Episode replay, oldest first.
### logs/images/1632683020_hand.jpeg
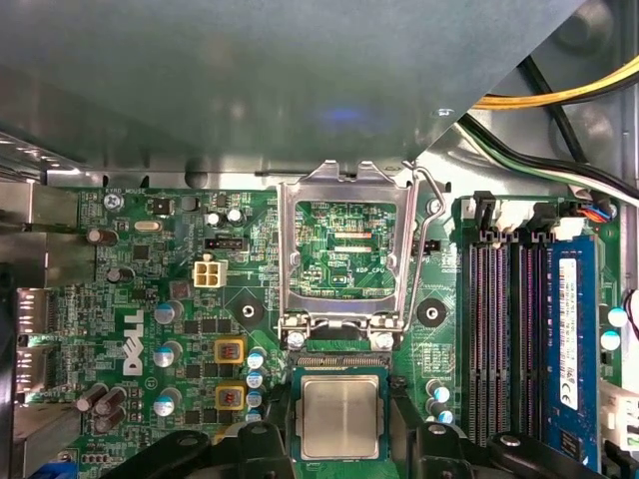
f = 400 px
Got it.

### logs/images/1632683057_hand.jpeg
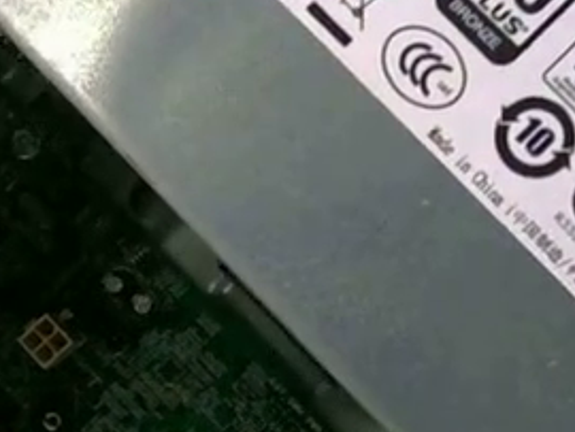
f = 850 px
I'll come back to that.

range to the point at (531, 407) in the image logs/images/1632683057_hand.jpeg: 0.071 m
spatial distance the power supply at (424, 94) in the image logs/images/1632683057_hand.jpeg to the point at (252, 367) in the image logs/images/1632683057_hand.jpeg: 0.149 m
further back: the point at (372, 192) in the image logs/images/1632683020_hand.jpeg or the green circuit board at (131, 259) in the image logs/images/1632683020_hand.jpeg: the green circuit board at (131, 259) in the image logs/images/1632683020_hand.jpeg
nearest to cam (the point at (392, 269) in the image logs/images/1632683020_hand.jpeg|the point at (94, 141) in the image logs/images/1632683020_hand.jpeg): the point at (94, 141) in the image logs/images/1632683020_hand.jpeg
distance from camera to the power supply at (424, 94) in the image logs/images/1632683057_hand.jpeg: 0.074 m
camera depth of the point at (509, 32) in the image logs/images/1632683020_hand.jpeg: 0.062 m
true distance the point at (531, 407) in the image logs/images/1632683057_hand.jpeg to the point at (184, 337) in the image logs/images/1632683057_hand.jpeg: 0.150 m
